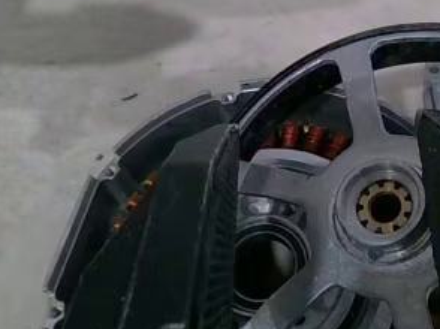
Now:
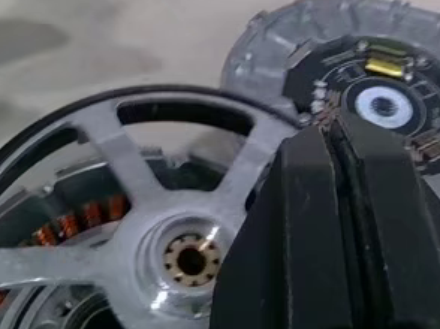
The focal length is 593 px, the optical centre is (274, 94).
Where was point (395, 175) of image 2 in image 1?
on the gripper
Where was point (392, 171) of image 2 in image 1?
on the gripper
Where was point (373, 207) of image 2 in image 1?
on the gripper
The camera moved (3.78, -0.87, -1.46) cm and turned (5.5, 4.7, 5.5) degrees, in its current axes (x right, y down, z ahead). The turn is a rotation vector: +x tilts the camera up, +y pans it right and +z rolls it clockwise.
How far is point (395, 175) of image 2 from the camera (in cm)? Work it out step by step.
In image 1: it moves with the camera, so can't triangulate
Depth by eye ≈ 7.3 cm
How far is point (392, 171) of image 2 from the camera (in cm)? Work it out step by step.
In image 1: it moves with the camera, so can't triangulate
Depth by eye ≈ 7.4 cm
